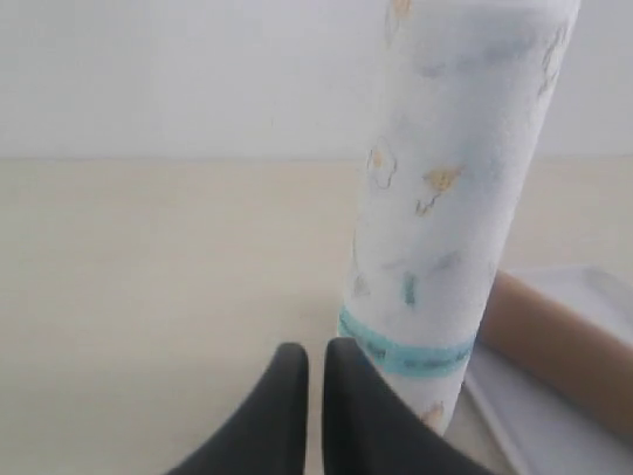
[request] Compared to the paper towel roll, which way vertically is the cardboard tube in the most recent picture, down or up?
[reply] down
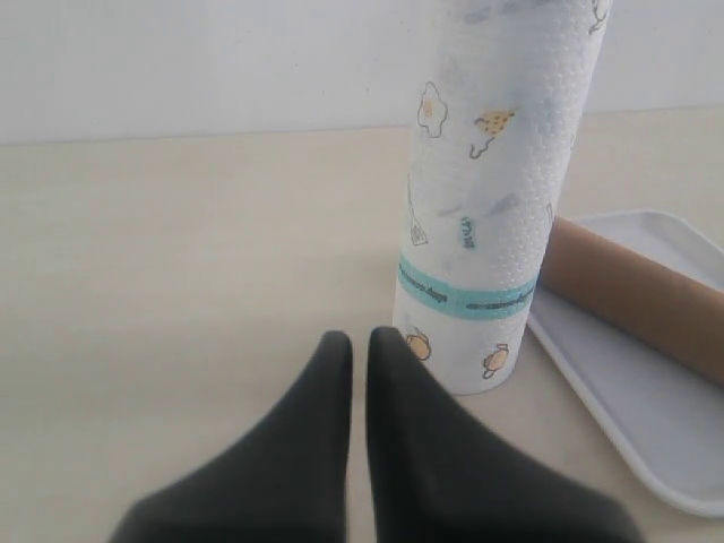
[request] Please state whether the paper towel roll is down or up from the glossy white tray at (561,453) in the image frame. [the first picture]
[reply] up
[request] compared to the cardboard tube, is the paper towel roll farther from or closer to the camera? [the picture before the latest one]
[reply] closer
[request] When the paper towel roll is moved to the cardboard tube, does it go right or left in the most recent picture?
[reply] right
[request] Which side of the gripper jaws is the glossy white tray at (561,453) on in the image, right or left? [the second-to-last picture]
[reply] right
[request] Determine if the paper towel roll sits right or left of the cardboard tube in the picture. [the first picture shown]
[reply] left
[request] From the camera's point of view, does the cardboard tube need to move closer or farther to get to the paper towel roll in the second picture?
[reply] closer
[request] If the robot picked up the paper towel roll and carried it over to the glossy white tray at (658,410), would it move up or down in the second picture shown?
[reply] down
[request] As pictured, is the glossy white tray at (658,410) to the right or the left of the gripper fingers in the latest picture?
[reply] right
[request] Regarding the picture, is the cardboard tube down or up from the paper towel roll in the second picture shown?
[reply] down
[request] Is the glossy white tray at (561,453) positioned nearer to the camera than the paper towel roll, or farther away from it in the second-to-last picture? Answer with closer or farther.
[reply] farther
